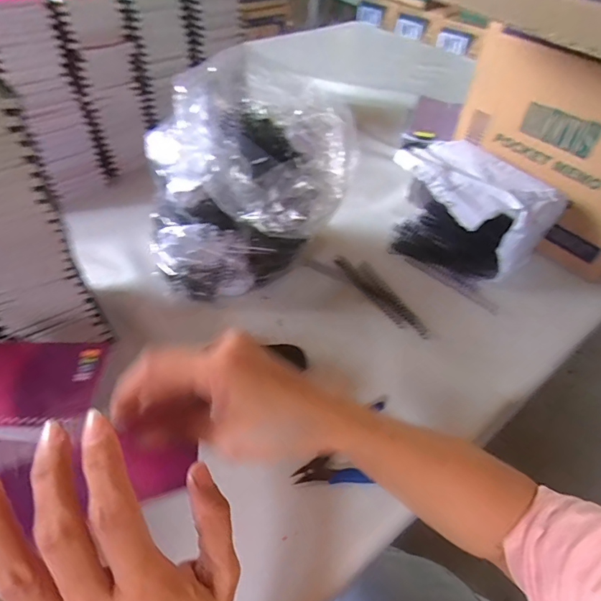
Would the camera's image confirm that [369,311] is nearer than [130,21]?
Yes

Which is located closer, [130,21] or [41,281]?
[41,281]

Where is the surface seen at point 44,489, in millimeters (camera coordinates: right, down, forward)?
(-106, 78, 167)

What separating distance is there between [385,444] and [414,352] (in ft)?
0.84

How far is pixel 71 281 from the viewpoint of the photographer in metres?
0.43

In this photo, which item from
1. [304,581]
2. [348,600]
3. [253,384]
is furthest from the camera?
[348,600]

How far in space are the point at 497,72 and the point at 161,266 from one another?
0.51 m

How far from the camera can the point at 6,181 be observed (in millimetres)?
340

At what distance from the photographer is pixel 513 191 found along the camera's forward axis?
20.71 inches

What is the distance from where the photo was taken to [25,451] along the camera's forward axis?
286 millimetres

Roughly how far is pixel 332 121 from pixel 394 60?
997 millimetres

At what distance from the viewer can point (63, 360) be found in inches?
13.19

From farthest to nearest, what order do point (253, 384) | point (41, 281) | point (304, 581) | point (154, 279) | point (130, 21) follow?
1. point (130, 21)
2. point (154, 279)
3. point (41, 281)
4. point (304, 581)
5. point (253, 384)

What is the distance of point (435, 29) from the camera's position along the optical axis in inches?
71.86

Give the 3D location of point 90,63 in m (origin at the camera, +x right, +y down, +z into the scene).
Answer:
(-0.313, -0.349, 0.658)

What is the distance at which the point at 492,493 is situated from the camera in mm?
292

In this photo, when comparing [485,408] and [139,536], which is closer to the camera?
[139,536]

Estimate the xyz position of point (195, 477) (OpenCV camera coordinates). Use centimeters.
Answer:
(-5.4, 9.3, 21.0)

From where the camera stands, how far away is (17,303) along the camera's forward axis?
0.41 meters

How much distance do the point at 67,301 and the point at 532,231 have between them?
556 millimetres

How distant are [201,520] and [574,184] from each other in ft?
1.97

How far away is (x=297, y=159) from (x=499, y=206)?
0.26 metres

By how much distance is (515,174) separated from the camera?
22.40 inches
